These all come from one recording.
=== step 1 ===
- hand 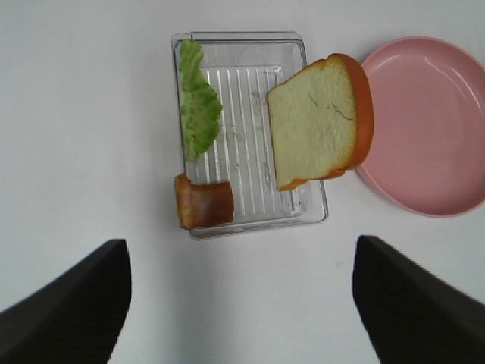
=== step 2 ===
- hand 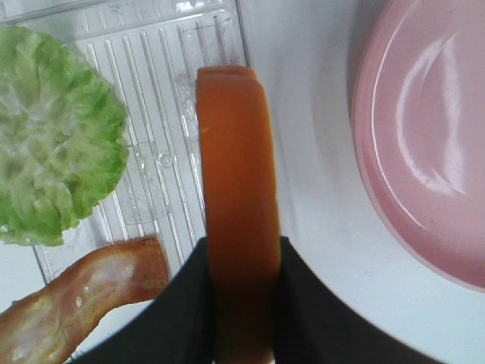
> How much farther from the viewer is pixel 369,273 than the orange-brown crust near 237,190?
158 mm.
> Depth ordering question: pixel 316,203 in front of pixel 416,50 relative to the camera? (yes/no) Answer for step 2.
No.
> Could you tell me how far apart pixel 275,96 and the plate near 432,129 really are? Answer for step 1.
199 mm.
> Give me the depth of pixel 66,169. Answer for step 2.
220 mm.
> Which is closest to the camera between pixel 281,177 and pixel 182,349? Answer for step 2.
Pixel 182,349.
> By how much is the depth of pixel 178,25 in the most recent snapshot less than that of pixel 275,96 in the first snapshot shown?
174 mm.
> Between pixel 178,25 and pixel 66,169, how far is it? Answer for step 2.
106 mm.
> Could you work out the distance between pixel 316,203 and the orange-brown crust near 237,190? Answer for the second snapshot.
159 mm.
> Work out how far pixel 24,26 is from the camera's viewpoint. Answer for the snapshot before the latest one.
376 mm.
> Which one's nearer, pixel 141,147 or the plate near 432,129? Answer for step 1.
Pixel 141,147.
